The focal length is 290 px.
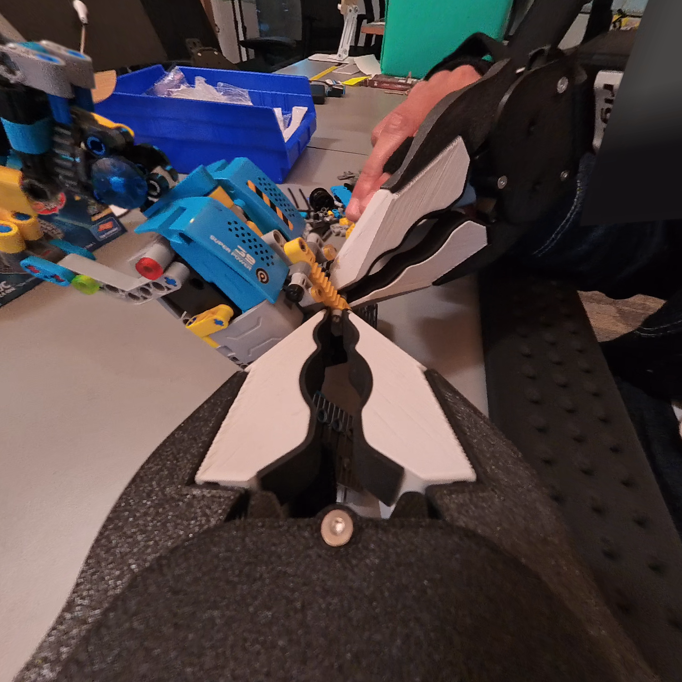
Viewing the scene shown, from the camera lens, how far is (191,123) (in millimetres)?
413

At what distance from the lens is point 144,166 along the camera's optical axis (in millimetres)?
109

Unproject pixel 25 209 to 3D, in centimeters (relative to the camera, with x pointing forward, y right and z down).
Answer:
(10.1, -10.9, -4.6)

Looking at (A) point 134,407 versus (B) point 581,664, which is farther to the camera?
(A) point 134,407

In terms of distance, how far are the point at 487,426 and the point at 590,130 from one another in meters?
0.175

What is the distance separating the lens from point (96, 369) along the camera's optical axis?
239 millimetres

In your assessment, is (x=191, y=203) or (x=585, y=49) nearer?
(x=191, y=203)

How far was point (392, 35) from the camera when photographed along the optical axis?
0.993 metres

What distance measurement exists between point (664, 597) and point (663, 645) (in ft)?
0.068

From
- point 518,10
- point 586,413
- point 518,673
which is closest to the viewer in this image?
point 518,673

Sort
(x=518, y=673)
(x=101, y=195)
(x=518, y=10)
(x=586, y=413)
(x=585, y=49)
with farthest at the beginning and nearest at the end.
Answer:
(x=518, y=10) > (x=586, y=413) > (x=585, y=49) > (x=101, y=195) > (x=518, y=673)

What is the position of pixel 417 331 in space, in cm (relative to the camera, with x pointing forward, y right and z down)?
(27.8, 7.4, -0.8)

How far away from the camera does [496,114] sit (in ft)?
0.433

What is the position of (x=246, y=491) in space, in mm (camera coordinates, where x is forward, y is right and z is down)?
(61, -20, 32)

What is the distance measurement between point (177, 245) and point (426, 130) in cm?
11.9

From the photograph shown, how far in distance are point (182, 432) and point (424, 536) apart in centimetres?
6.1

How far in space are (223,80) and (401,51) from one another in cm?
84.9

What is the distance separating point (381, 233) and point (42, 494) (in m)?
0.258

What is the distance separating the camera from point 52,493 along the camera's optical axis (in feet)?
0.592

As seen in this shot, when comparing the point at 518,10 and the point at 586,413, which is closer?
the point at 586,413

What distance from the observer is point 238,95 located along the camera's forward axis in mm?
502

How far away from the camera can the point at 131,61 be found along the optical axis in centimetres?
33.9

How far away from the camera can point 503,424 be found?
204 mm
